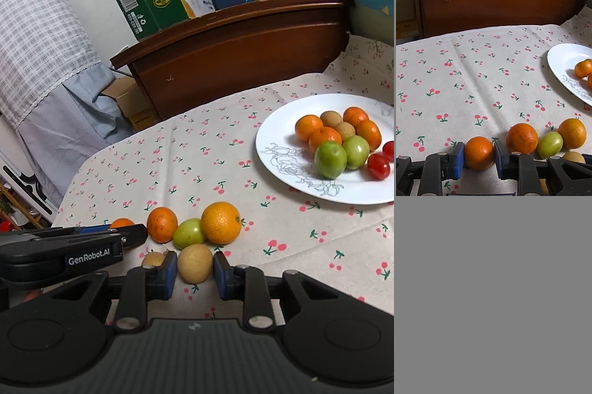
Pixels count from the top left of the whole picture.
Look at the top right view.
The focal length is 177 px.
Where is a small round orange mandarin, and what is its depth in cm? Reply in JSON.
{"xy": [479, 152], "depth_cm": 13.5}
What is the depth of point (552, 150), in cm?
15.6
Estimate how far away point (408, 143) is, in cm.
17.2
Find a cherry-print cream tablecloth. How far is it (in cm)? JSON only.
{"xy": [433, 91], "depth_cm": 22.6}
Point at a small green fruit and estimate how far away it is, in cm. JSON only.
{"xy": [550, 145], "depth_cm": 15.9}
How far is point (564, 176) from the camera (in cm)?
6.9
